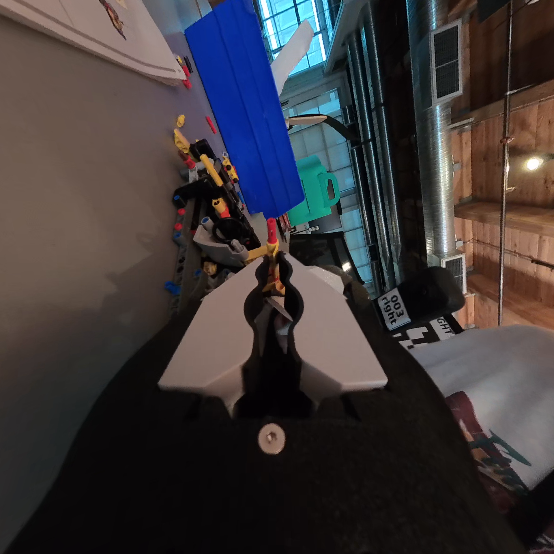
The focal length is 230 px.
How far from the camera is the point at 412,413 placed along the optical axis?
0.191 ft

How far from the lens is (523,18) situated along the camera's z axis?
234.6cm

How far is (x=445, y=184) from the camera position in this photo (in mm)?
3180

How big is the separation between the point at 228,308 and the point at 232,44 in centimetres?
40.8

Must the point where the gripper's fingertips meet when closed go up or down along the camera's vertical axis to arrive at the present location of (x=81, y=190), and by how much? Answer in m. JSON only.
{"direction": "up", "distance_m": 0.024}

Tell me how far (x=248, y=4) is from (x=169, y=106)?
222mm

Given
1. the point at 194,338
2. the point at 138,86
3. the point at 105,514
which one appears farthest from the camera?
the point at 138,86

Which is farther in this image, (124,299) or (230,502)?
(124,299)

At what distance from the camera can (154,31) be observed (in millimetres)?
209

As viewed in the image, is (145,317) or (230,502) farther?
(145,317)

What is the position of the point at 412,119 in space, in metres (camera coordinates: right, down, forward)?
(2.486, -2.882, 4.256)

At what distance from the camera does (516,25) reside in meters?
2.424

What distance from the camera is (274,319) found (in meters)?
0.326

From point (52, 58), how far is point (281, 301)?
0.173 metres

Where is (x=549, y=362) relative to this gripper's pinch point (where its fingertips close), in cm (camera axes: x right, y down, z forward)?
(26.5, 9.7, 7.3)

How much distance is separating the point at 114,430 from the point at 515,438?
11.08 inches

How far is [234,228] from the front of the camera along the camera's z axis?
17.9 centimetres

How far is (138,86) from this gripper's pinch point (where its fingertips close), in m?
0.164

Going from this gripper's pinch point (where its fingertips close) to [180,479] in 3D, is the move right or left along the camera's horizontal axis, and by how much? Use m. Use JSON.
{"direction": "left", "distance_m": 0.018}

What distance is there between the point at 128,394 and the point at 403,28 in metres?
5.942

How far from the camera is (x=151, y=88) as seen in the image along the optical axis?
0.192m

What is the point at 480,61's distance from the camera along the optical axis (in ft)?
9.630

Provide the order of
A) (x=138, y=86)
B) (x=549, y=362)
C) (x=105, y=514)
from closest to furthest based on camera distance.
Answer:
(x=105, y=514) < (x=138, y=86) < (x=549, y=362)

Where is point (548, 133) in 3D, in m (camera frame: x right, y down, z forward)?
(2.834, -1.504, 2.430)

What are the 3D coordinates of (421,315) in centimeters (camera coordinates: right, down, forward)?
(13.9, 3.7, 22.3)

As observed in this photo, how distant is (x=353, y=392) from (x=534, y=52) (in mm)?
4118

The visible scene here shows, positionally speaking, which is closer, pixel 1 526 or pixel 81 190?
pixel 1 526
